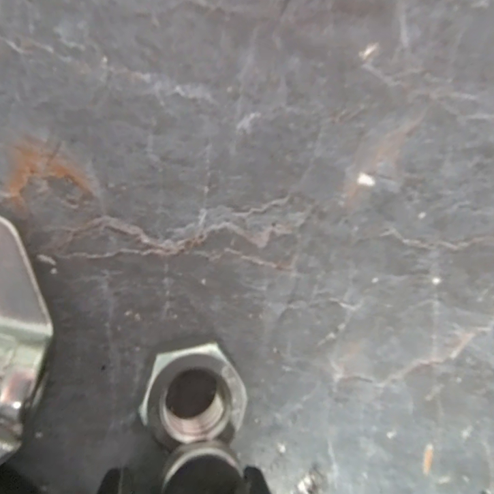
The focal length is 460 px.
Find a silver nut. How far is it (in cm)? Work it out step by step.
Position in the image: (193, 406)
Edge pixels: (142, 401), (244, 389)
Size in the image = √((244 - 142)² + (401 - 389)²) = 103 px
Real size ≈ 2.2 cm
Distance = focal length · real size / size in the image = 460 · 2.2 / 103 = 9.8 cm
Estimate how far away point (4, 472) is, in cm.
9.6
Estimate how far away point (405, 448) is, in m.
0.11
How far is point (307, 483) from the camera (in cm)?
10.8
